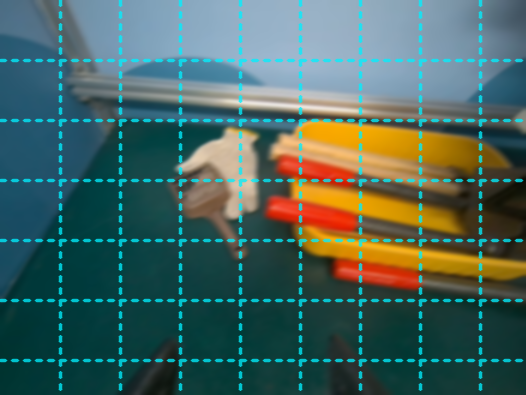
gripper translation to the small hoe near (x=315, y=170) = right by 0.09 m, up by 0.00 m and forward by 0.23 m
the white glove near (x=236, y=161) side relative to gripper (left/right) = left
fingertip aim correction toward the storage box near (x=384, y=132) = right by 0.24 m and up by 0.03 m
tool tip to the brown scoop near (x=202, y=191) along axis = 0.27 m
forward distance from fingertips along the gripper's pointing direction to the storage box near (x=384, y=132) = 0.36 m
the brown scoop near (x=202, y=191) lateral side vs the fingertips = left
